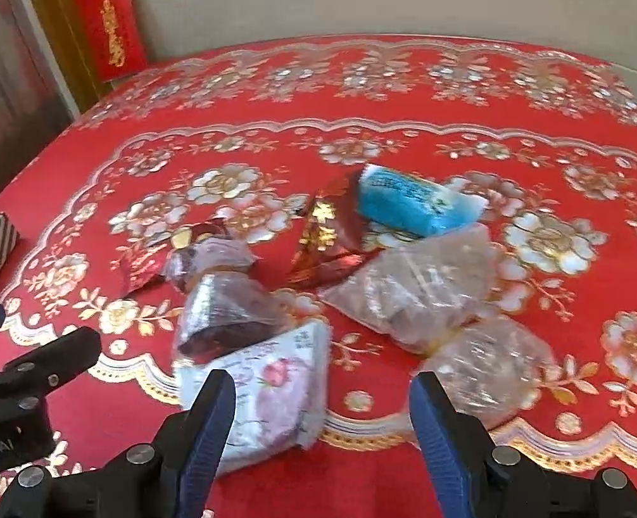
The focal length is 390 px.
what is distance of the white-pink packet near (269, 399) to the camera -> 158 millimeters
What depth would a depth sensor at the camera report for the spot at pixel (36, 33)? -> 563 millimeters
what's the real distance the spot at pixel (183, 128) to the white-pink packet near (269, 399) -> 345 millimeters
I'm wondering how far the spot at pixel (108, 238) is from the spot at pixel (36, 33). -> 692 millimeters
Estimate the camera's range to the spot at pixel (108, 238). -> 291 millimeters
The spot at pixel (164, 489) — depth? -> 66 millimeters
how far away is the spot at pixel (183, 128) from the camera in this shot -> 402 millimeters
